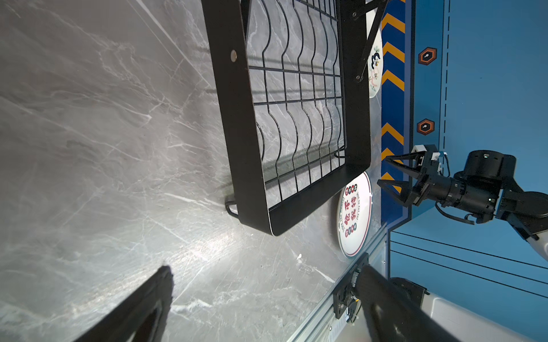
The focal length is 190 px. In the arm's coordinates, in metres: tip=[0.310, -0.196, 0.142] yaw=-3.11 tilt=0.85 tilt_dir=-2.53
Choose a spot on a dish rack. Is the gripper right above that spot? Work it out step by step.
Dish rack: at (290, 50)
Where the gripper would land: (172, 220)
Gap right in the picture: about 0.169 m
Gap up in the picture: about 0.209 m
Picture right, in the arm's axes = (cos(yaw), sin(yaw)) = (cos(-3.11), sin(-3.11)) = (-1.000, -0.032)
Picture up, in the arm's axes = (-sin(yaw), cos(yaw)) = (0.032, -1.000)
Move = gap right * picture right + gap up * picture up = 0.169 * (-1.000, -0.032) + 0.209 * (0.032, -1.000) = (-0.162, -0.214) m
Target = tip + move = (0.310, -0.196) + (-0.162, -0.214) = (0.148, -0.410) m
Length of the move = sqrt((-0.162)^2 + (-0.214)^2) = 0.268 m
Lined up (within 0.02 m)? 0.268 >= 0.02, so no
